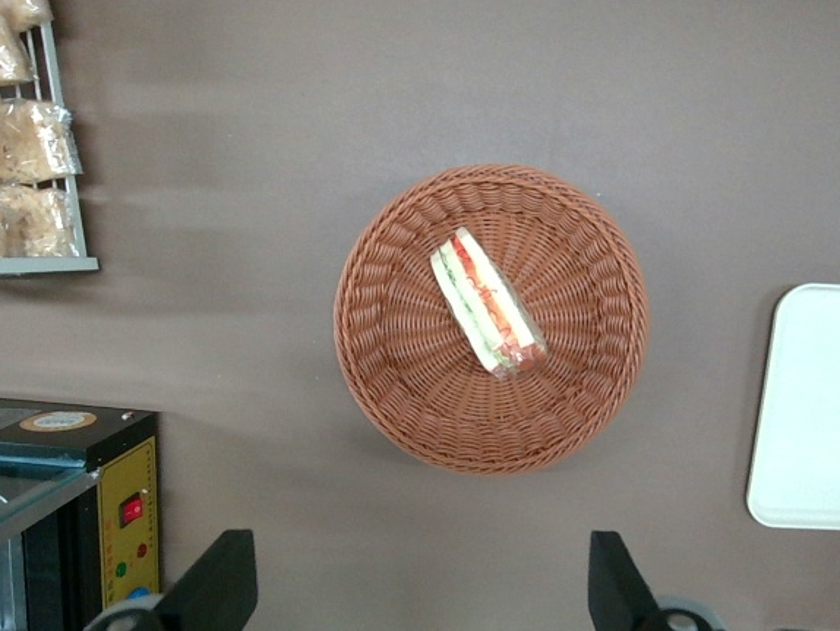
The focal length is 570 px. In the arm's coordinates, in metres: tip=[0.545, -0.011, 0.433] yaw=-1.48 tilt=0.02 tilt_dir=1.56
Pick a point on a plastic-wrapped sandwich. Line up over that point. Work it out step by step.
Plastic-wrapped sandwich: pixel (505, 338)
Where the gripper would land: (463, 341)
Gap right in the image: about 0.038 m
Gap up in the image: about 0.018 m
Image right, in the arm's axes = (cos(yaw), sin(yaw)) = (cos(-1.48), sin(-1.48)) = (0.091, -0.996)
Image up, in the arm's axes = (-sin(yaw), cos(yaw)) = (0.996, 0.091)
Move = gap right * image right + gap up * image up = 0.038 * (0.091, -0.996) + 0.018 * (0.996, 0.091) = (0.021, -0.036) m
New position = tip + move = (0.545, -0.011) + (0.021, -0.036) = (0.566, -0.047) m
Distance to move = sqrt(0.021^2 + (-0.036)^2) = 0.042 m
Lined up before the move (within 0.02 m)? 0.042 >= 0.02, so no
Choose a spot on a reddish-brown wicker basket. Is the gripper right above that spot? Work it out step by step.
Reddish-brown wicker basket: pixel (414, 375)
Where the gripper would land: (463, 341)
Gap right in the image: about -0.050 m
Gap up in the image: about -0.035 m
Image right, in the arm's axes = (cos(yaw), sin(yaw)) = (cos(-1.48), sin(-1.48)) = (0.091, -0.996)
Image up, in the arm's axes = (-sin(yaw), cos(yaw)) = (0.996, 0.091)
Move = gap right * image right + gap up * image up = -0.050 * (0.091, -0.996) + (-0.035) * (0.996, 0.091) = (-0.039, 0.047) m
New position = tip + move = (0.545, -0.011) + (-0.039, 0.047) = (0.506, 0.036) m
Distance to move = sqrt((-0.039)^2 + 0.047^2) = 0.061 m
Lined up (within 0.02 m)? 0.061 >= 0.02, so no
